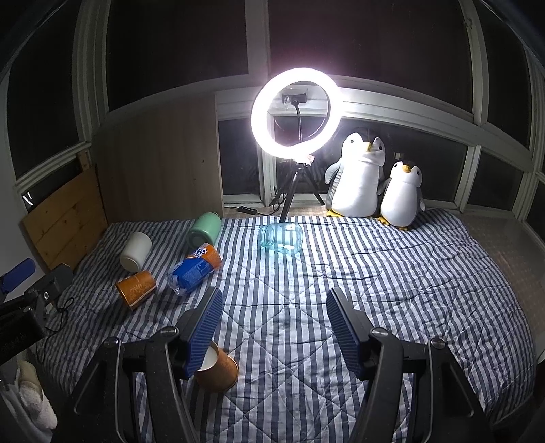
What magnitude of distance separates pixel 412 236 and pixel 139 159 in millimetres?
941

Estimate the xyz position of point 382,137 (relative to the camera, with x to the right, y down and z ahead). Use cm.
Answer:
(38.3, -35.0, 61.0)

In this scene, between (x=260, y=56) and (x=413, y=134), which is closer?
(x=260, y=56)

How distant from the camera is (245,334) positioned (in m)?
0.352

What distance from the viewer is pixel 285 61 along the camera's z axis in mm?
489

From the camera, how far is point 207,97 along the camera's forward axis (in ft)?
1.669

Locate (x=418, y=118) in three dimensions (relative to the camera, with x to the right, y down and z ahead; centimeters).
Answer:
(49.2, -40.1, 50.1)

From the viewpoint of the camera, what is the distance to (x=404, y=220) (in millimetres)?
567

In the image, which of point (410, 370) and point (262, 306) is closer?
point (410, 370)

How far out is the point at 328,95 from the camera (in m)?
0.446

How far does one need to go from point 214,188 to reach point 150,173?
0.248 m

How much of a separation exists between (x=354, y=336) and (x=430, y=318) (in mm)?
414

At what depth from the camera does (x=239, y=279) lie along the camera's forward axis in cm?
46.2

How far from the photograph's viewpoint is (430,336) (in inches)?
11.61

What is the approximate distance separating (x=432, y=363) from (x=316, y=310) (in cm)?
35.0

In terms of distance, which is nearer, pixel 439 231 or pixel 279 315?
pixel 279 315

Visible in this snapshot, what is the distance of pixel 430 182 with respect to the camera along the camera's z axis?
693mm
